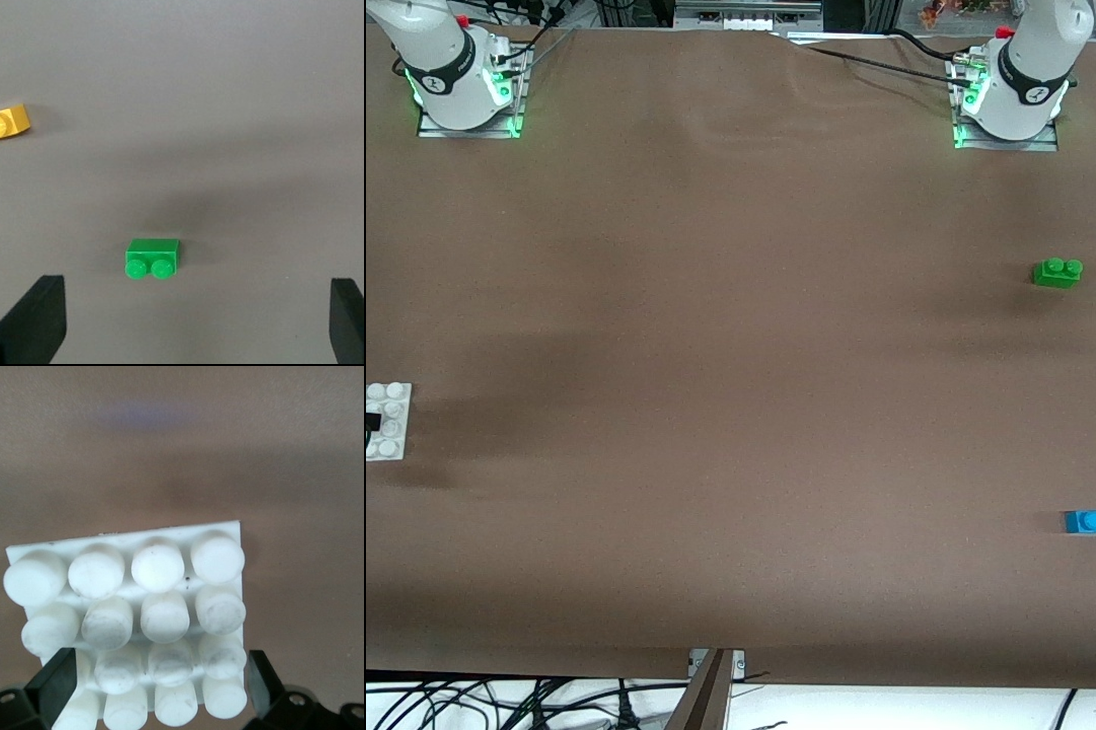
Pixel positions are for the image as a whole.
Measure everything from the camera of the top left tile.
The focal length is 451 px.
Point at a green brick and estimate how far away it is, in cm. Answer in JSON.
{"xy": [152, 260], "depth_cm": 55.5}
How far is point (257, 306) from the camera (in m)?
0.620
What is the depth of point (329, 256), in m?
0.608
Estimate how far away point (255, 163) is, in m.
0.582
